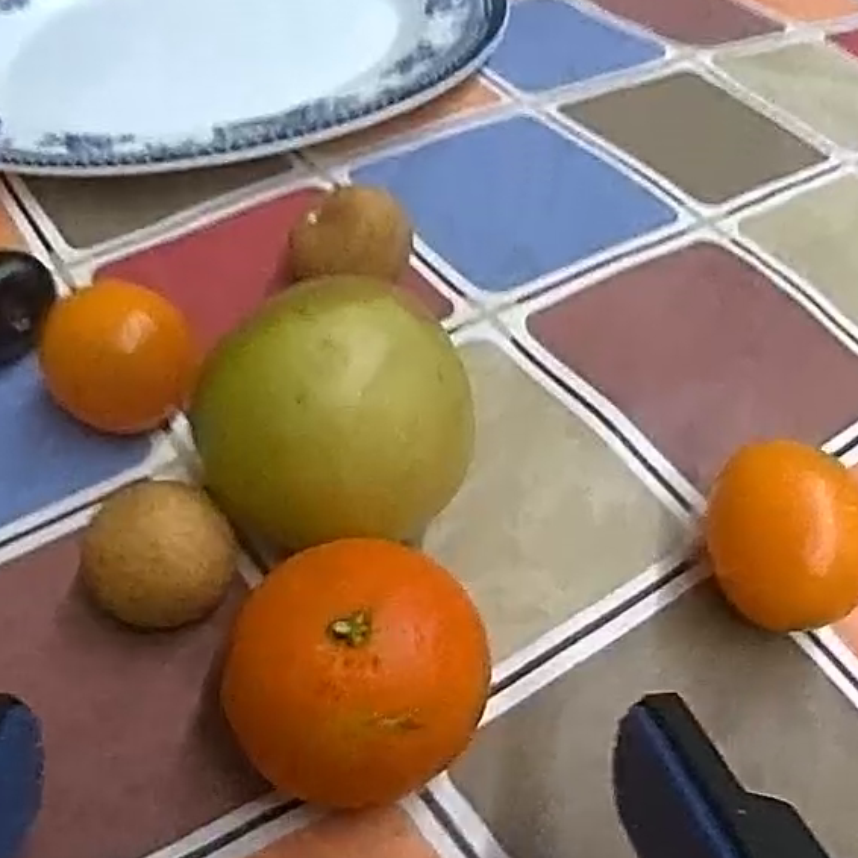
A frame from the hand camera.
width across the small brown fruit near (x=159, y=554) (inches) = 1
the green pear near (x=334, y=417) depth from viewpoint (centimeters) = 14
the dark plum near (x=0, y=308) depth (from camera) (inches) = 8
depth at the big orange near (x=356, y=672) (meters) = 0.12
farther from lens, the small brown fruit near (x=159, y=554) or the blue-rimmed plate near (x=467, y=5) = blue-rimmed plate
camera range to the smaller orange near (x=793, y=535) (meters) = 0.14
